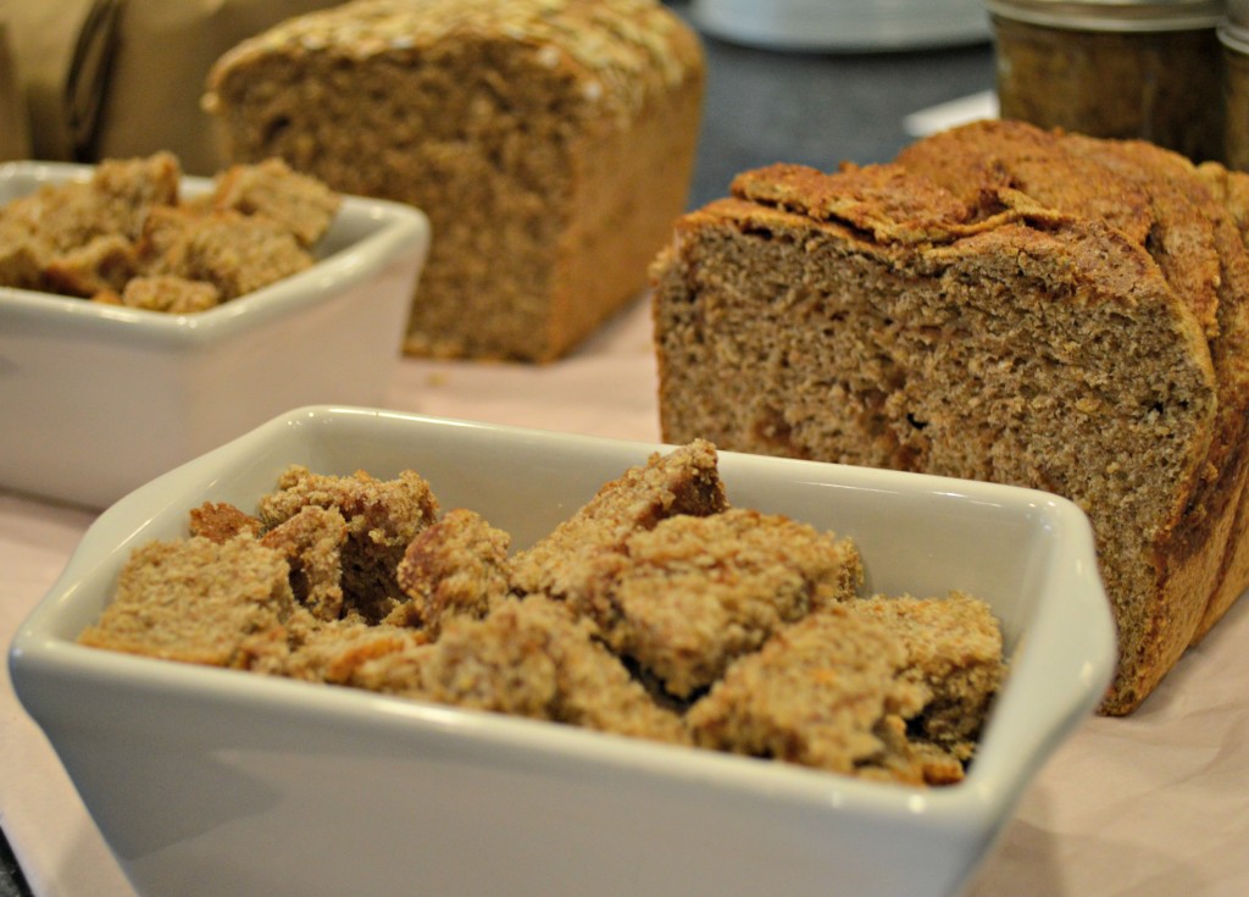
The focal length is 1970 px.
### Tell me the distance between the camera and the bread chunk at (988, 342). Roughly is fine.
It's 39 cm away.

